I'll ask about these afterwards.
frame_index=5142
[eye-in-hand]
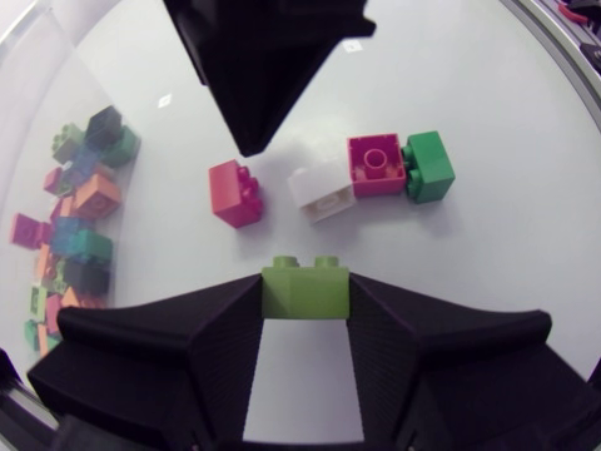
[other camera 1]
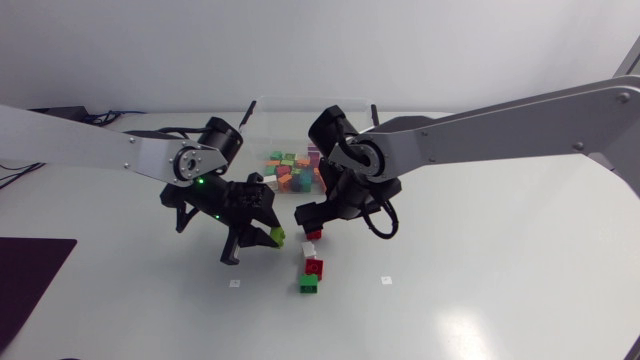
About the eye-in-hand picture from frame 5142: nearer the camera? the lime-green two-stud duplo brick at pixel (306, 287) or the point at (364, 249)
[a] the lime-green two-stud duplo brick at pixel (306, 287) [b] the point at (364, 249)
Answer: [a]
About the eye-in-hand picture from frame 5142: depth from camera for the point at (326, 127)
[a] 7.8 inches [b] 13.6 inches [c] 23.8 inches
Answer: [a]
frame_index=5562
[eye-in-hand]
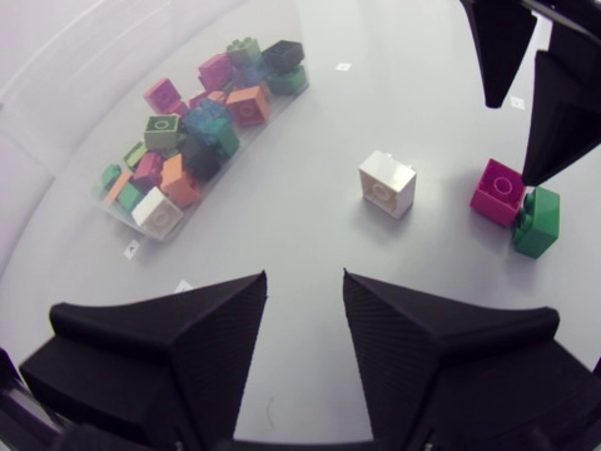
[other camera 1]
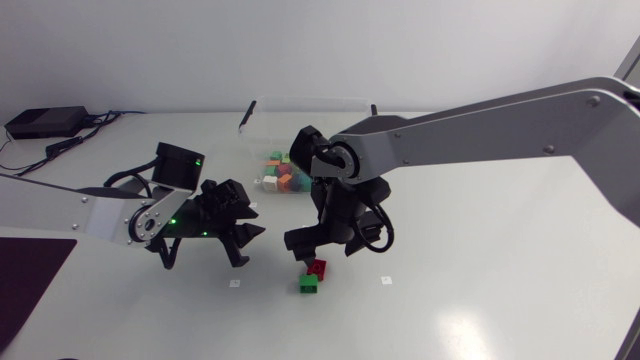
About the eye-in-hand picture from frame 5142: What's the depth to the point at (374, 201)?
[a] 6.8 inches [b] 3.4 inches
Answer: [a]
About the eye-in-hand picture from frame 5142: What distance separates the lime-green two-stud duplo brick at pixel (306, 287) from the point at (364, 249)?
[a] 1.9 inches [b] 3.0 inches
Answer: [b]
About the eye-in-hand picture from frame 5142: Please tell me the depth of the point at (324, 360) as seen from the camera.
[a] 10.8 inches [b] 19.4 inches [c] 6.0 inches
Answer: [c]
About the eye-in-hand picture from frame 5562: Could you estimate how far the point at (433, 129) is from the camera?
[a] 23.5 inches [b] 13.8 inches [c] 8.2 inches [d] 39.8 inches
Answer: [c]
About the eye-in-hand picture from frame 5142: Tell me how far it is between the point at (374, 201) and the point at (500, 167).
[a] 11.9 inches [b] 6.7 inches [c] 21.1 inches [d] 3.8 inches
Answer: [d]
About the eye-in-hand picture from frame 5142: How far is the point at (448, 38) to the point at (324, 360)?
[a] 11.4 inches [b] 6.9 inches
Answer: [a]
